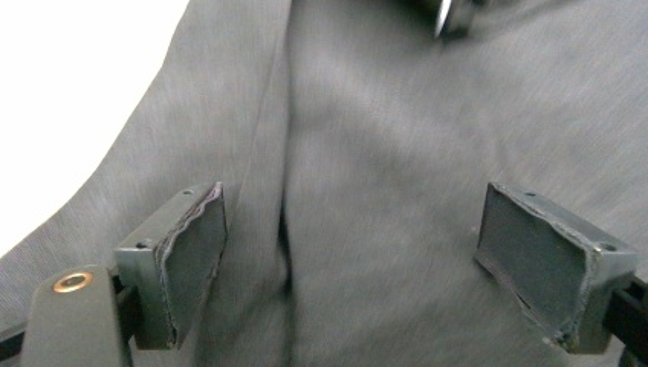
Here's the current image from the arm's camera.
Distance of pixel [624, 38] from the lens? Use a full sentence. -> Along the camera's viewing axis, pixel [624, 38] is 0.144 m out.
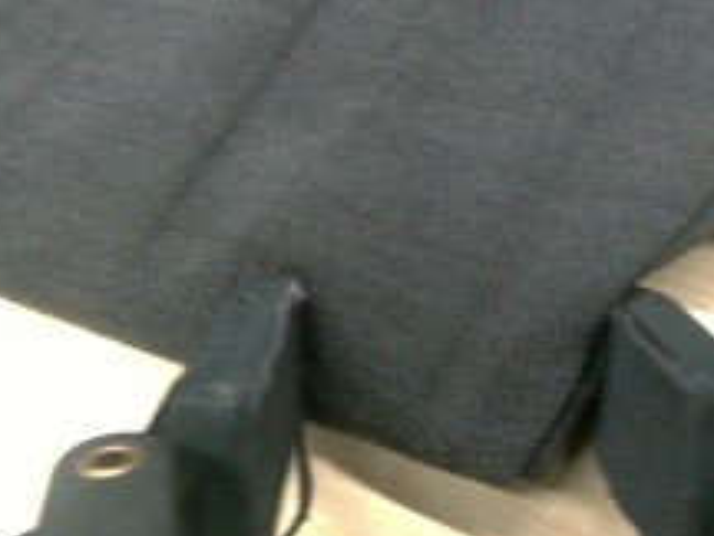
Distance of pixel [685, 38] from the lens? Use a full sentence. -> Along the camera's viewing axis, pixel [685, 38] is 0.126 m out.
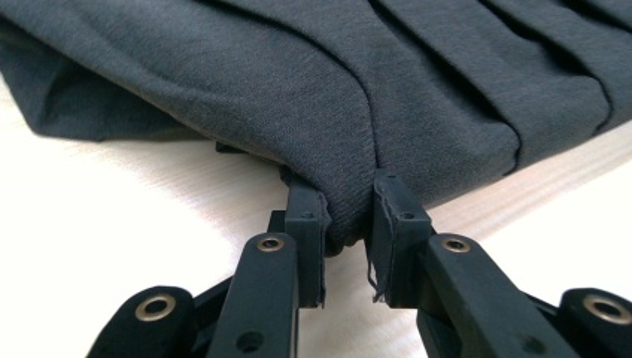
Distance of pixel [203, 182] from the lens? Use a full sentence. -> Along the camera's viewing axis, pixel [203, 182] is 0.160 m out.
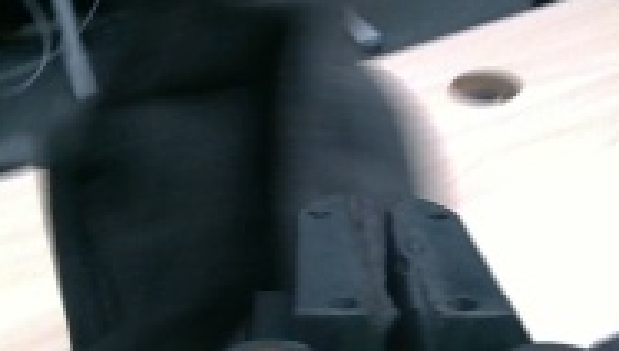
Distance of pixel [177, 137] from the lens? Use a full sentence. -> Along the camera's viewing axis, pixel [177, 137] is 0.184 m out.
